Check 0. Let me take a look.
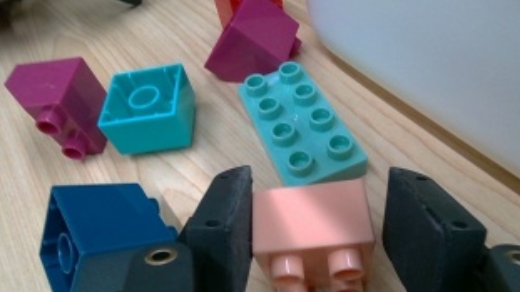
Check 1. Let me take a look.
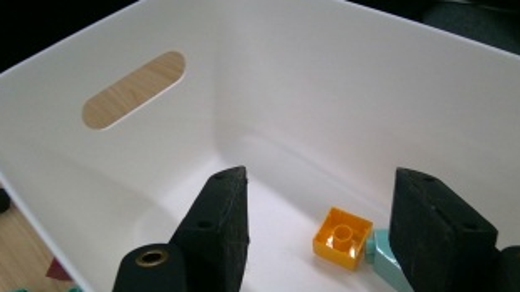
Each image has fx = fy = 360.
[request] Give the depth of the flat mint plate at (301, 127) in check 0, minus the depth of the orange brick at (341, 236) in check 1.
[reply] -10.9cm
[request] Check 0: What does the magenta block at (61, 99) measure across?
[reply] about 4.5cm
